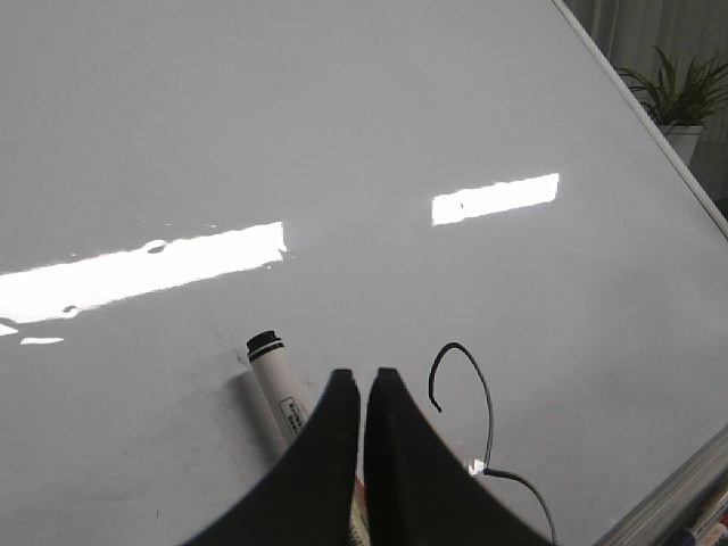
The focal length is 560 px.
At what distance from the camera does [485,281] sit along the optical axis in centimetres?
33.8

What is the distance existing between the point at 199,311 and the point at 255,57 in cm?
17.4

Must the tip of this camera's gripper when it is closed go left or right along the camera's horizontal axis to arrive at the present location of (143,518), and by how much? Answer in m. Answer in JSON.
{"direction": "left", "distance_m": 0.078}

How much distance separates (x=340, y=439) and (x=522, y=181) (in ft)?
1.17

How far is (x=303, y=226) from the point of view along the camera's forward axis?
297 mm

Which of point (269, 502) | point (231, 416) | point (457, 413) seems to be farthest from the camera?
point (457, 413)

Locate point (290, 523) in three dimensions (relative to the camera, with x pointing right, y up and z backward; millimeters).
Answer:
(-8, -31, -64)

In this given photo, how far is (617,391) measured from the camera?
1.125 ft

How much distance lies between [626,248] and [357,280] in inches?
9.60

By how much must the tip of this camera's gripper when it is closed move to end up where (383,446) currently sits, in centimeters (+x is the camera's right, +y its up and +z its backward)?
(0.3, 0.3, 3.1)

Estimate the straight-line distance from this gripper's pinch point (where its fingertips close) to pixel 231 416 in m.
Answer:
0.13

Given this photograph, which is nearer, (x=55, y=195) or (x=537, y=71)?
(x=55, y=195)

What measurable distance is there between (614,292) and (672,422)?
8.9 cm

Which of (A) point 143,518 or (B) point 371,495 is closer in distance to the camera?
(B) point 371,495

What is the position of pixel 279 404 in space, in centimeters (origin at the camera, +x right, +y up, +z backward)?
(-3.5, -6.2, -22.7)

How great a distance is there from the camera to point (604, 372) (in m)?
0.35

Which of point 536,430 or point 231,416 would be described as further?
point 536,430

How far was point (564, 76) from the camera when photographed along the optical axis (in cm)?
52.4

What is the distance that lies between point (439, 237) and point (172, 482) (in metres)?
0.20

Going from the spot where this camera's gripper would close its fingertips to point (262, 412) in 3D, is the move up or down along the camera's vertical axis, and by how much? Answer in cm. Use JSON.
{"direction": "down", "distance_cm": 3.6}

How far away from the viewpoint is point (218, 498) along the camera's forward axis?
0.705 ft

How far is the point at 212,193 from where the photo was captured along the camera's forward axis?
0.28 m

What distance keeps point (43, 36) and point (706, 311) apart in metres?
0.48

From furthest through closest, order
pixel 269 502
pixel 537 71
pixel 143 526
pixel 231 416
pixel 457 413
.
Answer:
pixel 537 71, pixel 457 413, pixel 231 416, pixel 143 526, pixel 269 502

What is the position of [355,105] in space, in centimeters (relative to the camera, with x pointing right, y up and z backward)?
(-0.6, 9.5, -36.6)

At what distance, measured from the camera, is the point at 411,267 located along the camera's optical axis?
317mm

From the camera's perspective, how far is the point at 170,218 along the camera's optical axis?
0.865ft
